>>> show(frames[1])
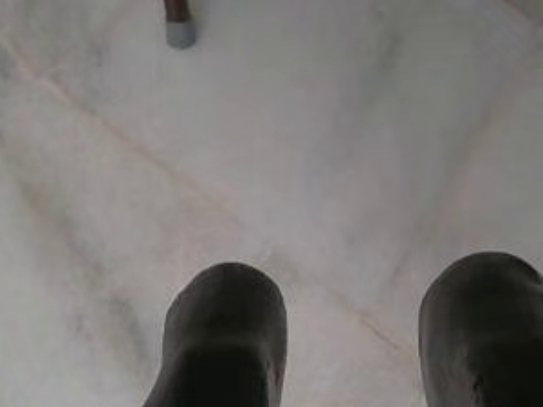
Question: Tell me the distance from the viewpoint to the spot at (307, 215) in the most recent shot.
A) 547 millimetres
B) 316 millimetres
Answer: A

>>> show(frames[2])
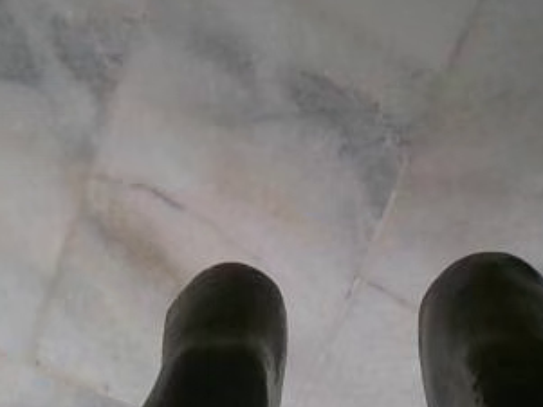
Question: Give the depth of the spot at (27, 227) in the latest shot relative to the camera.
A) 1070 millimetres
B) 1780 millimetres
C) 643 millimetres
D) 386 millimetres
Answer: C

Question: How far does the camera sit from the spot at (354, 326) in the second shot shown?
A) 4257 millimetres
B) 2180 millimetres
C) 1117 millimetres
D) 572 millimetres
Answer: D

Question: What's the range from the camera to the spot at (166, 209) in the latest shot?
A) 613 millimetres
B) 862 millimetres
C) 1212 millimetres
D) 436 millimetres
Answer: A

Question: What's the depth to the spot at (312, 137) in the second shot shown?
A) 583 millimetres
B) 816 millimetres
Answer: A

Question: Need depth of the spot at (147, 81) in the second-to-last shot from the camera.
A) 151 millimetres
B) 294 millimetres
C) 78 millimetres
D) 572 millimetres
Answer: D

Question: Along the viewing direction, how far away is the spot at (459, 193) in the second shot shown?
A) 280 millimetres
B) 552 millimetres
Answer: B

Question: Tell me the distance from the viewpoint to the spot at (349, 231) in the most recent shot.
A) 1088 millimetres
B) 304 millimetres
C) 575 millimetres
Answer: C

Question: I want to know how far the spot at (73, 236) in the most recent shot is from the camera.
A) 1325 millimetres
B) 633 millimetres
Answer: B

